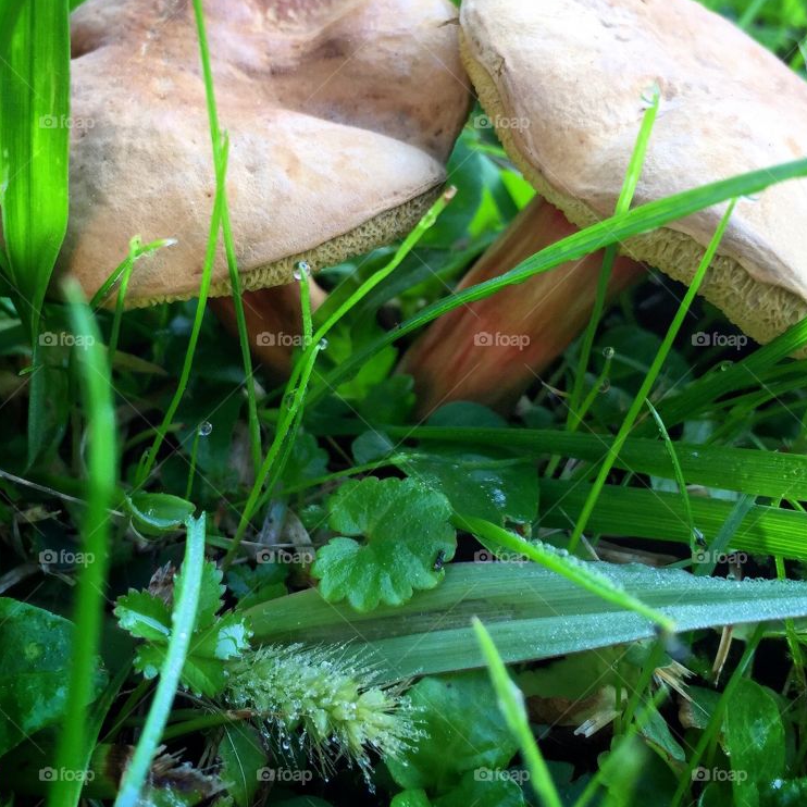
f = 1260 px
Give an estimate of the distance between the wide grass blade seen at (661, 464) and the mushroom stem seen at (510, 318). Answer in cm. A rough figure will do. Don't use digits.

four centimetres

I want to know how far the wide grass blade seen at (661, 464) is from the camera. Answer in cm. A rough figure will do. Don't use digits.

eighteen centimetres

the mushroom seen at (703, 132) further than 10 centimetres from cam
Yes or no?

yes

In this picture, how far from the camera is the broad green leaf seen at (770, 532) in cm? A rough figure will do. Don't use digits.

seventeen centimetres

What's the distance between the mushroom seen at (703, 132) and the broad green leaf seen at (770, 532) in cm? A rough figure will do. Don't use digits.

six centimetres

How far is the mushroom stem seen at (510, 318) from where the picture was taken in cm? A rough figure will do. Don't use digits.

twenty-one centimetres

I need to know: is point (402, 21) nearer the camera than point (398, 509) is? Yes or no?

no

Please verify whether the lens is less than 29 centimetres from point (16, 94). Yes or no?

yes

